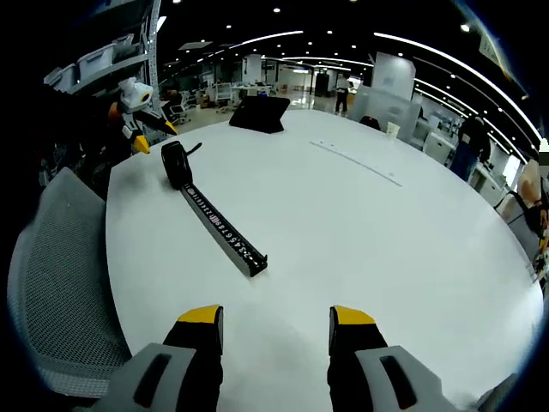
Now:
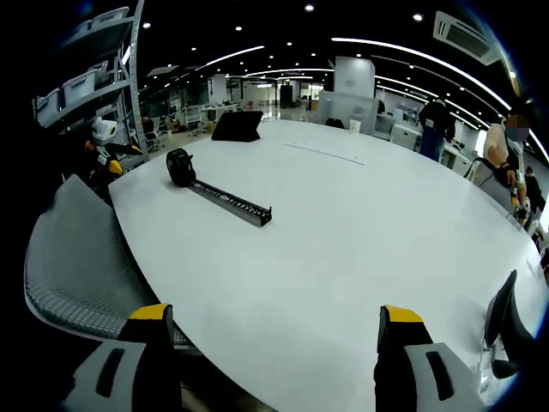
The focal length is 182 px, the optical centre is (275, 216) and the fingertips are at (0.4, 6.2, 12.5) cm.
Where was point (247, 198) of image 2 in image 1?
[241, 231]
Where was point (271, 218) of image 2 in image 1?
[266, 266]
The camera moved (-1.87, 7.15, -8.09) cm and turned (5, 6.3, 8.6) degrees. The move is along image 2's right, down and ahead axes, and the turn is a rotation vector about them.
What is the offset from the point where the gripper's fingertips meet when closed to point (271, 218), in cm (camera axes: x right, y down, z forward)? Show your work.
Same point in image 1: (266, 266)
Lens distortion: small
Without the rotation = (266, 266) rotated by (-5, -6.3, -8.6) degrees = (254, 286)
Disparity in y = 286 - 218 = 68 px
Pixels from centre = 286 - 216 = 70 px
Depth = (focal length * move down - pixels from centre * move ahead) / disparity = (182 * 7.15 - 70 * (-8.09)) / 68 = (1301.3 - (-566.3)) / 68 = 1867.6 / 68 = 27.5 cm
Right of the camera = (x - centre x) * depth / focal length = (271 - 275) * 27.5 / 182 = -0.6 cm
Down from the camera = (y - centre y) * depth / focal length = (218 - 216) * 27.5 / 182 = 0.3 cm
From the fingertips = (right, down, depth) - fingertips = (-0.6, 0.3, 27.5) - (0.4, 6.2, 12.5) = (-1.0, -5.9, 15.0) cm
Between the fingers? no
